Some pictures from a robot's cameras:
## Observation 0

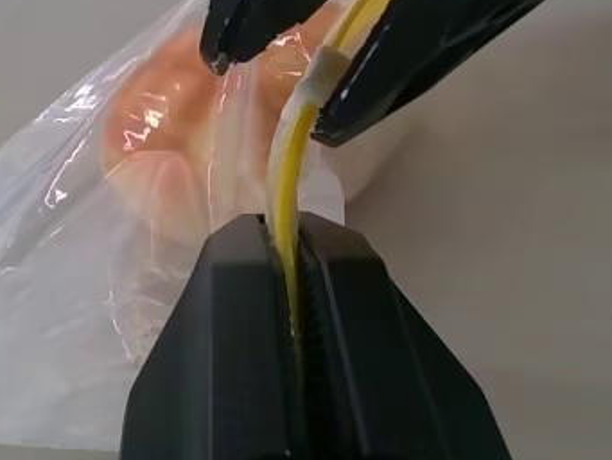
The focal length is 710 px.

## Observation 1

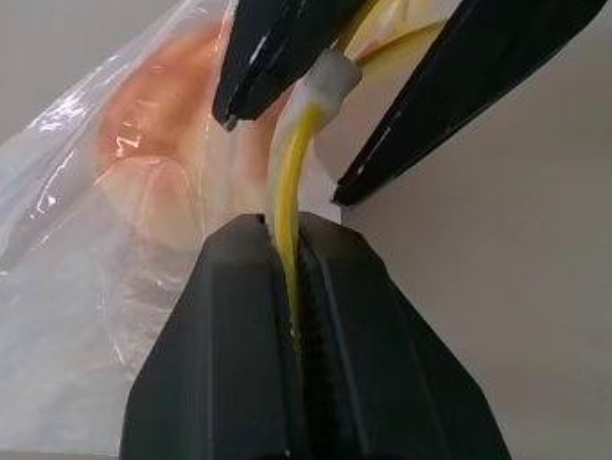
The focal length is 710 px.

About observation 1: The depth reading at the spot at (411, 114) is 0.098 meters.
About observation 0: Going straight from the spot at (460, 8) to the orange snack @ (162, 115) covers 0.110 meters.
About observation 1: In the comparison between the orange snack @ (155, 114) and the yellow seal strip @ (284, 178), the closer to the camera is the yellow seal strip.
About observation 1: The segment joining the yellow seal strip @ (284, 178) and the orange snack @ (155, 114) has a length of 0.111 meters.
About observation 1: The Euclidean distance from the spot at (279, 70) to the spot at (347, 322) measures 0.043 meters.
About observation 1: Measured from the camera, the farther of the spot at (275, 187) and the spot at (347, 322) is the spot at (275, 187).
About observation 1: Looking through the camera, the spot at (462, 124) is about 0.104 meters away.
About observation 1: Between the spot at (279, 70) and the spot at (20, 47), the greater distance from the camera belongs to the spot at (20, 47).
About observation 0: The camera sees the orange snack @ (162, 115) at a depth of 0.179 meters.
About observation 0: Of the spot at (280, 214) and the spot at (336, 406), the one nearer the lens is the spot at (336, 406).
